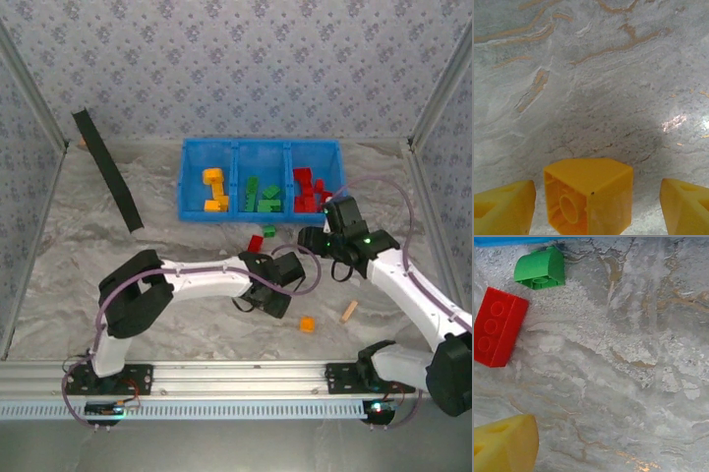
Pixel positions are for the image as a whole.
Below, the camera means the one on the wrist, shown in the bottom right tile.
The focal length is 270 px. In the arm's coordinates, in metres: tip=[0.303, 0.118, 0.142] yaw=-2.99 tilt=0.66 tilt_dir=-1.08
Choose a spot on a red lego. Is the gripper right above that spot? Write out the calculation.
Red lego: pixel (495, 326)
Spot straight below the gripper: (666, 395)
Gap right in the picture ≈ -0.141 m
Gap up in the picture ≈ 0.058 m
Picture right, in the arm's axes = (cos(yaw), sin(yaw)) = (cos(-2.99), sin(-2.99)) = (-0.989, -0.151)
Picture up, in the arm's axes = (-sin(yaw), cos(yaw)) = (0.151, -0.989)
Move = gap right * picture right + gap up * picture up = -0.141 * (-0.989, -0.151) + 0.058 * (0.151, -0.989) = (0.148, -0.036) m
Target = tip + move = (0.303, 0.118) + (0.148, -0.036) = (0.451, 0.082) m
Distance to move = sqrt(0.148^2 + (-0.036)^2) = 0.152 m
Lined up (within 0.02 m)? 0.152 >= 0.02, so no
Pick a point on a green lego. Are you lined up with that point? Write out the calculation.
Green lego: pixel (541, 267)
Spot straight below the gripper: (666, 395)
Gap right in the picture ≈ -0.092 m
Gap up in the picture ≈ 0.102 m
Picture right, in the arm's axes = (cos(yaw), sin(yaw)) = (cos(-2.99), sin(-2.99)) = (-0.989, -0.151)
Picture up, in the arm's axes = (-sin(yaw), cos(yaw)) = (0.151, -0.989)
Move = gap right * picture right + gap up * picture up = -0.092 * (-0.989, -0.151) + 0.102 * (0.151, -0.989) = (0.106, -0.087) m
Target = tip + move = (0.303, 0.118) + (0.106, -0.087) = (0.409, 0.031) m
Distance to move = sqrt(0.106^2 + (-0.087)^2) = 0.137 m
Lined up (within 0.02 m)? 0.137 >= 0.02, so no
